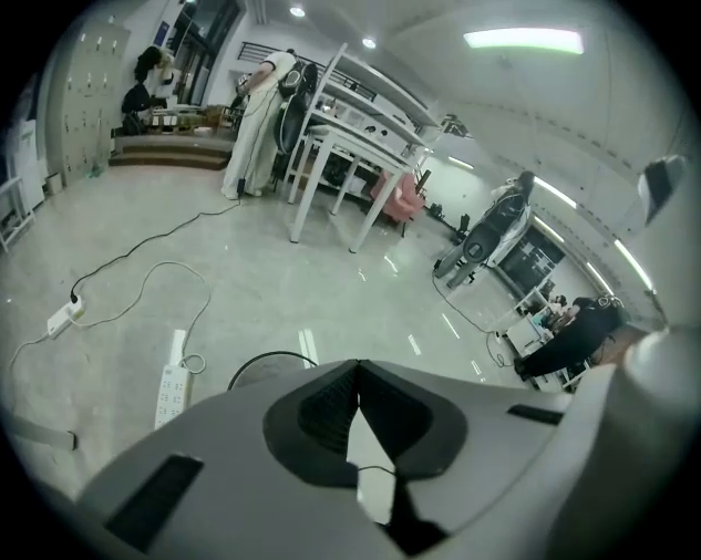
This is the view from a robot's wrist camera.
Query: For this image, determine the depth of point (350,230). Report lengths in m. Leave out the unit.
Result: 1.74
Query: More than 7 m between the camera and point (476,277)? Yes or no?
Result: no
Query: Is point (441,194) nearer to the camera than point (418,262), or the other way round?
Result: point (418,262)
Query: What distance separates point (321,205) from the camera? Report lengths in m. Leave out the unit.
Result: 1.94
Query: Distance, point (476,277) to point (321,205)? Report lengths in m. Leave out the unit.
Result: 3.46
Query: How far away does point (217,207) sit from the point where this was shot? Report lengths in m. Leave out the unit.
Result: 1.05
Query: Is point (291,199) more than 1.2 m from where the picture was taken? Yes or no?
Result: yes
